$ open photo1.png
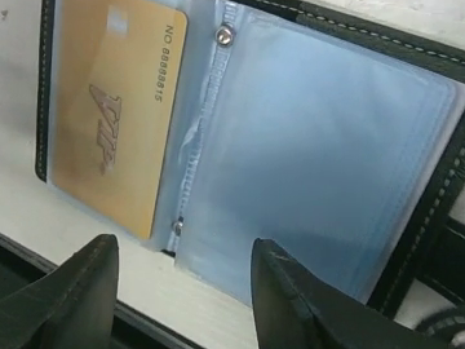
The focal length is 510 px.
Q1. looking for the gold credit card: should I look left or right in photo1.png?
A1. Left

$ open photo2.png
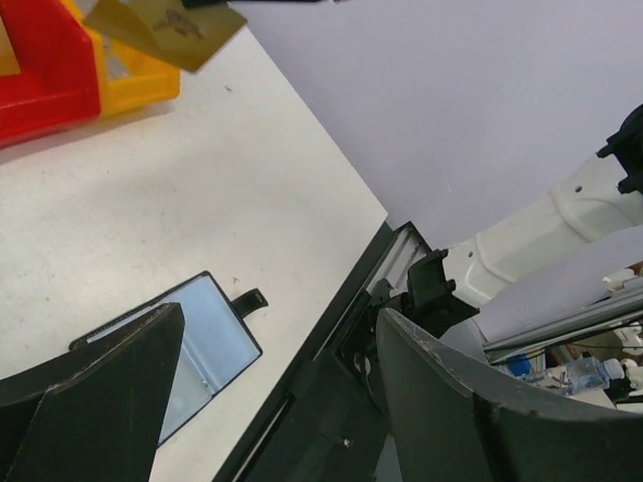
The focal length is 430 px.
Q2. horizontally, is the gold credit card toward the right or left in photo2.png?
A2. Left

